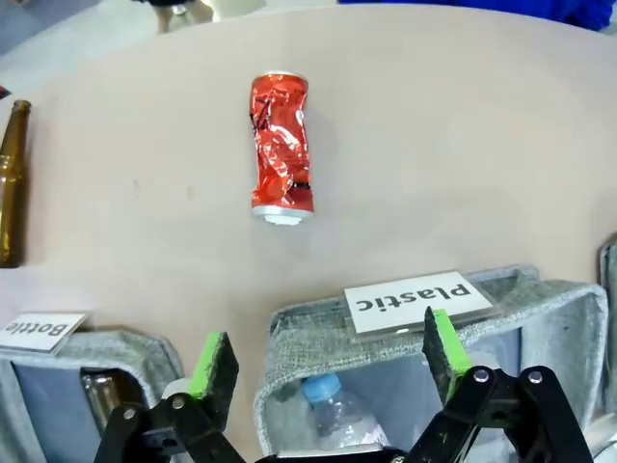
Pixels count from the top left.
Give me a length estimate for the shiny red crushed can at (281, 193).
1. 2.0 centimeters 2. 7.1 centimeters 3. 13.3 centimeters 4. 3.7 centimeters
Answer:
3. 13.3 centimeters
